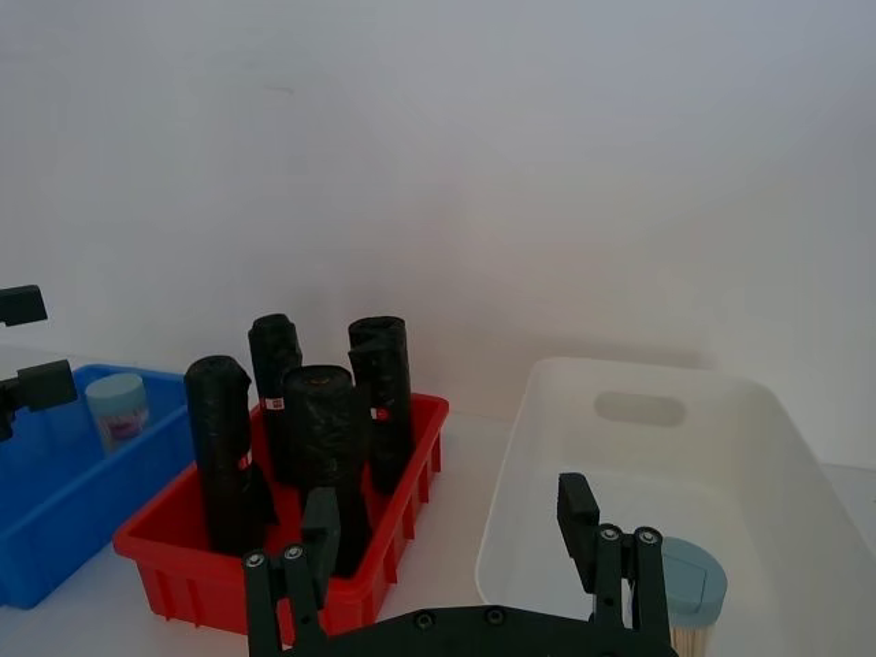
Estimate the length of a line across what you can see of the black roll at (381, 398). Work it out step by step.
Actual size ≈ 15.8 cm
Edges: (375, 318), (390, 493)
Size in the image = √((390 − 375)² + (493 − 318)²) = 176 px
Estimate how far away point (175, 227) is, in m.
0.64
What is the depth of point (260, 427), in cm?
49.5
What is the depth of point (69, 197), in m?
0.67
